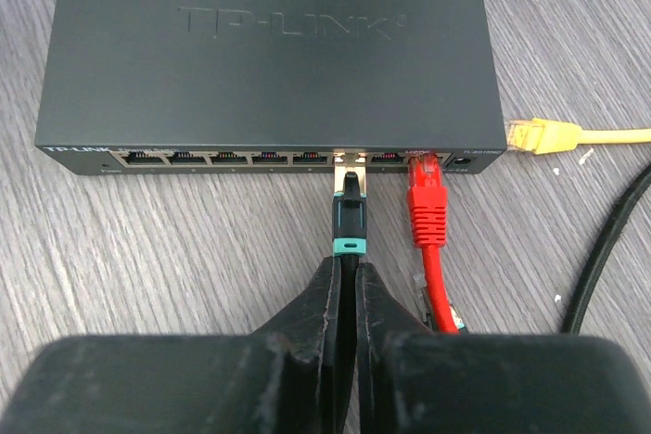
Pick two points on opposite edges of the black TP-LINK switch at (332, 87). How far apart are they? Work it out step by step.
Real size ≈ 15.7 cm
Edge pixels: (44, 87), (496, 87)
Apparent size = 496 - 44 = 452 px
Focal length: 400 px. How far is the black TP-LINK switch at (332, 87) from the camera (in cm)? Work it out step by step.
Depth = focal length × real size / apparent size = 400 × 15.7 / 452 = 13.9 cm
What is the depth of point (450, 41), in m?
0.154
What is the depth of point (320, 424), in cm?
6.2
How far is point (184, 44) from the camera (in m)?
0.139
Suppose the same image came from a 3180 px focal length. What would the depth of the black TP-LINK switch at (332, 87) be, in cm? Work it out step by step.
Depth = focal length × real size / apparent size = 3180 × 15.7 / 452 = 110.5 cm
